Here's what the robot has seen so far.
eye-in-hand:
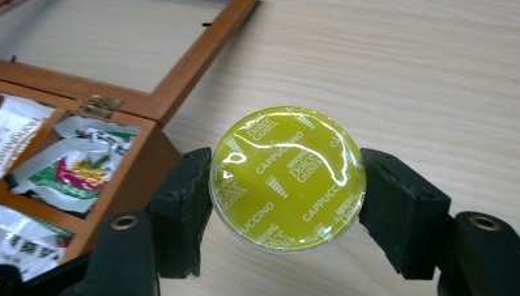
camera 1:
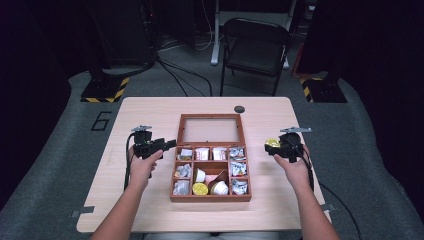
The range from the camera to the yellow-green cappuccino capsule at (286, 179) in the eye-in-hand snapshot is 8.5 cm.
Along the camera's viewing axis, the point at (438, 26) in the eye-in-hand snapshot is 25.0 cm out.
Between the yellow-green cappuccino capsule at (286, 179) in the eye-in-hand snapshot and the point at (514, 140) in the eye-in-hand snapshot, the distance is 19.8 cm.
